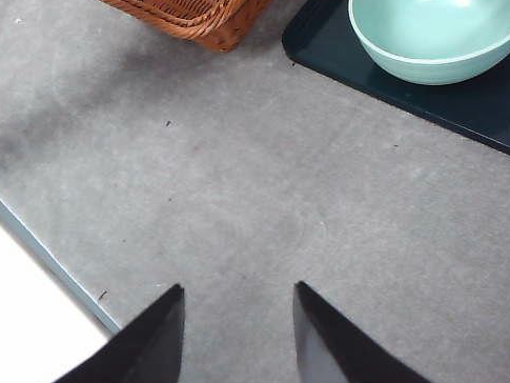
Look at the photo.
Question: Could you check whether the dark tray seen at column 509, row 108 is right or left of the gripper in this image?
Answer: right

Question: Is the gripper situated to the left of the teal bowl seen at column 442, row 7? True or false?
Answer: True.

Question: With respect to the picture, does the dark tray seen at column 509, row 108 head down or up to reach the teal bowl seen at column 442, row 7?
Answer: up

